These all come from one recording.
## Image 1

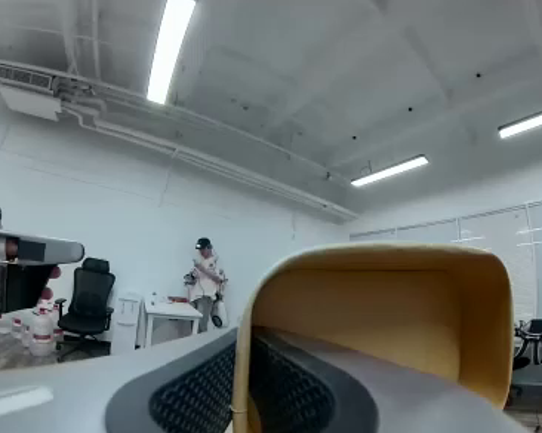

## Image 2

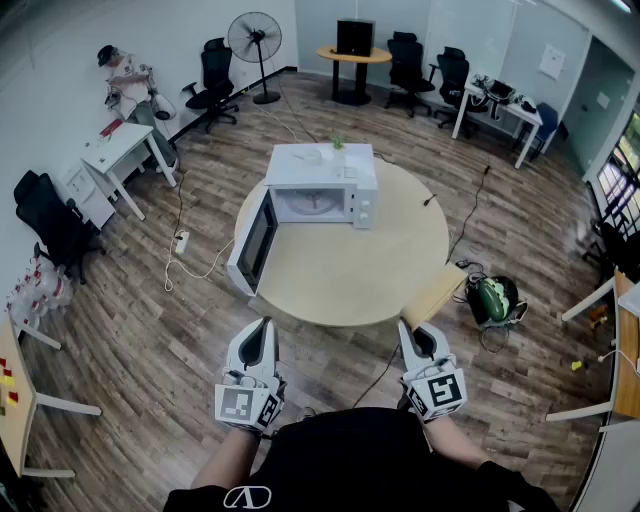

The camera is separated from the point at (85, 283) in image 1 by 7.3 ft.
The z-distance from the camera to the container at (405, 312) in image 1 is 0.4 ft.
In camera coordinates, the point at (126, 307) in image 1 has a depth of 8.0 ft.
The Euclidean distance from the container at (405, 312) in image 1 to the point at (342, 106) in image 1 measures 12.9 ft.
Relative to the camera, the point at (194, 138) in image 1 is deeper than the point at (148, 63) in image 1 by 3.4 ft.
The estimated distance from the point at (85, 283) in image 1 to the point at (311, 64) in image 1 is 13.8 ft.
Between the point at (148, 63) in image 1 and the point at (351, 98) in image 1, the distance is 10.0 ft.
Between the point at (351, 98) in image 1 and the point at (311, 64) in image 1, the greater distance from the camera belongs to the point at (351, 98) in image 1.
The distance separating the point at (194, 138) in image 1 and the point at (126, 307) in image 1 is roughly 9.2 ft.
